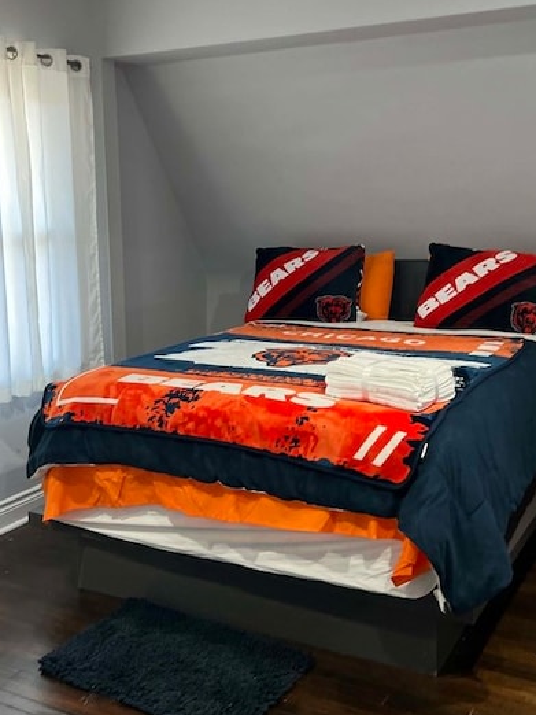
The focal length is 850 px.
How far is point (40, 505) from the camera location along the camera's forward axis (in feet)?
12.5

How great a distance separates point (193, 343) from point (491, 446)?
1.51 m

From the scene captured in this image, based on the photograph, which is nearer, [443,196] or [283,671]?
[283,671]

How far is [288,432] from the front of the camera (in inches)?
98.5

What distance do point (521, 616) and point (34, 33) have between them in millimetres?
3069

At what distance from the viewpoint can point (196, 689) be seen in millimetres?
2481

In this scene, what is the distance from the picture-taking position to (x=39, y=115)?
3600mm

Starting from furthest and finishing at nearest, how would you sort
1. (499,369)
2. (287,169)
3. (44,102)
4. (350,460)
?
1. (287,169)
2. (44,102)
3. (499,369)
4. (350,460)

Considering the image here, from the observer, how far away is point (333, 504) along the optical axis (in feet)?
7.96

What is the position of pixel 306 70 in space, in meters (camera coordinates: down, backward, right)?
(-1.34, -3.92, 0.18)

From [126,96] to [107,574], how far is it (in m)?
2.48

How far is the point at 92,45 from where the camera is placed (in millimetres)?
4063

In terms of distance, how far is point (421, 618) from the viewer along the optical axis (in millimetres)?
2533

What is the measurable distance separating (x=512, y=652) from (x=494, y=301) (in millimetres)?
1642

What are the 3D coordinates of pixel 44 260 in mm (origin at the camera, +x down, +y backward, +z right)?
(-436, -3764, -1003)

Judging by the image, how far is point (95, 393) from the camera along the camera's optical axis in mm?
2870

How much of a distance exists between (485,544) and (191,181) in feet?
9.69

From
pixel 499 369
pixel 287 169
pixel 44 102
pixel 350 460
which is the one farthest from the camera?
pixel 287 169

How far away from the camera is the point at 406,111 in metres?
3.90

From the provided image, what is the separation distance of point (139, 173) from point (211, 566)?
2423 millimetres

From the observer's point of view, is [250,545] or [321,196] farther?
[321,196]

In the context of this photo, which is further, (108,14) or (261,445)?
(108,14)

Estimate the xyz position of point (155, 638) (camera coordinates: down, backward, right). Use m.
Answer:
(0.88, -2.74, -0.36)
